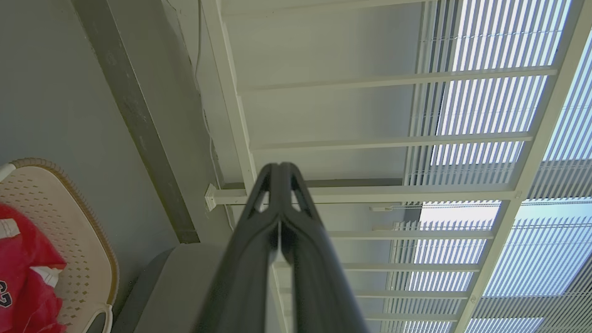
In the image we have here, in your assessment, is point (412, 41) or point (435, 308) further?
point (435, 308)

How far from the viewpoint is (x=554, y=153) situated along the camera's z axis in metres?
1.11

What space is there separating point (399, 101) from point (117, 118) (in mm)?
865

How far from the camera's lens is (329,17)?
926 mm

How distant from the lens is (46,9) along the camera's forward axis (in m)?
0.50

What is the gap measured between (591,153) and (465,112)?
1.957 feet

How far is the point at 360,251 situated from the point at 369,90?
0.67 m

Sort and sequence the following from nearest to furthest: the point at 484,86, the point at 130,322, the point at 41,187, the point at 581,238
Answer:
1. the point at 41,187
2. the point at 130,322
3. the point at 484,86
4. the point at 581,238

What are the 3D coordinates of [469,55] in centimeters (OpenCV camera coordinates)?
(47.1, -30.3, 85.8)

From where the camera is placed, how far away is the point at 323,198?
3.441ft

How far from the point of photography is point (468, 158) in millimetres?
1032

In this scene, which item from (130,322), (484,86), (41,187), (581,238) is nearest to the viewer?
(41,187)

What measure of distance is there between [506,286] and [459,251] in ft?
1.56

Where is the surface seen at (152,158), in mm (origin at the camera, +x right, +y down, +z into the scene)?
(-386, -22, 797)

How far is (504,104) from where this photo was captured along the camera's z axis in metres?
0.90

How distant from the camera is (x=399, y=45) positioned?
38.11 inches

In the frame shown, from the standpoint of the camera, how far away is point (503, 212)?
1.06 meters

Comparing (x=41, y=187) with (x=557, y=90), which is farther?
(x=557, y=90)

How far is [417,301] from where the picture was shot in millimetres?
1425

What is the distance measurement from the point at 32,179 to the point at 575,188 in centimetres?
160.8

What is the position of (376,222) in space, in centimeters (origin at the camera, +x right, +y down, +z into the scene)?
(31.7, 22.1, 126.3)

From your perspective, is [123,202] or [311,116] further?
[311,116]

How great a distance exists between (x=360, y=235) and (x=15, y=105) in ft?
3.49
